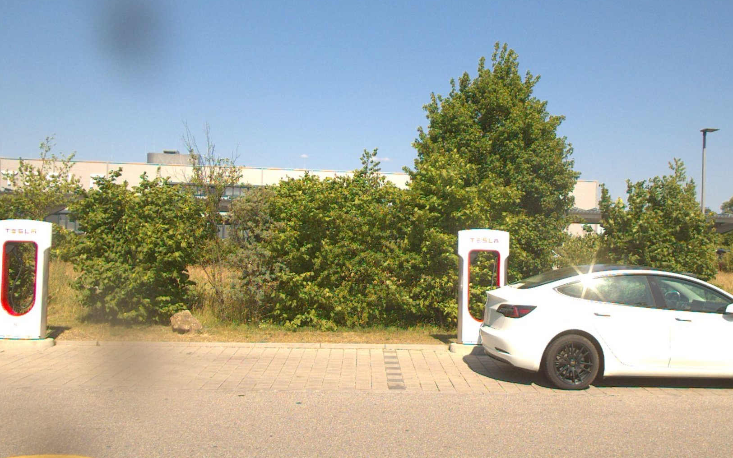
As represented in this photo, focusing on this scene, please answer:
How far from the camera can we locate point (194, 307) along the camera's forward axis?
1488 cm

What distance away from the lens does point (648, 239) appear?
1341 cm

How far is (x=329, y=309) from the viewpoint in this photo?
13994mm

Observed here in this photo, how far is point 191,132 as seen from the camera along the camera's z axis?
13794mm

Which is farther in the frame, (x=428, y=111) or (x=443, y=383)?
(x=428, y=111)

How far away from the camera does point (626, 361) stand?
8.72 meters

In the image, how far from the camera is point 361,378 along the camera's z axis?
29.6 feet

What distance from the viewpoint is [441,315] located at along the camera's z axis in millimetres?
13956

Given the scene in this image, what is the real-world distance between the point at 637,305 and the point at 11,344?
8778mm

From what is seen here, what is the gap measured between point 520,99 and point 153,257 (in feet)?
28.2

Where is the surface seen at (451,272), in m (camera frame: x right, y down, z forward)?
(1.59, 0.78, 13.60)

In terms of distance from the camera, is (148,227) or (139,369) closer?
(139,369)

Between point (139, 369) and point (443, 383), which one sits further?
point (139, 369)

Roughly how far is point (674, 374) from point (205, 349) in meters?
6.57

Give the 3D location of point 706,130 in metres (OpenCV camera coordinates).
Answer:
(10.83, -3.01, 22.84)

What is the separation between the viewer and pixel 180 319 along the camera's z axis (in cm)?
1221

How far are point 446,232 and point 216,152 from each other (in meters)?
4.52

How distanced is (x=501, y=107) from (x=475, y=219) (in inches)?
148

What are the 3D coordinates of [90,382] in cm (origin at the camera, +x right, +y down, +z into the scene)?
(-324, 172, 869)

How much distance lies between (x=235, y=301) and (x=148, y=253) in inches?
70.8

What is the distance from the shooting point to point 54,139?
3229cm

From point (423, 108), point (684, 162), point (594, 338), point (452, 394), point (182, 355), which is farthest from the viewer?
point (684, 162)

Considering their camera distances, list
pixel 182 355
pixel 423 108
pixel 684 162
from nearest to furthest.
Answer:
1. pixel 182 355
2. pixel 423 108
3. pixel 684 162
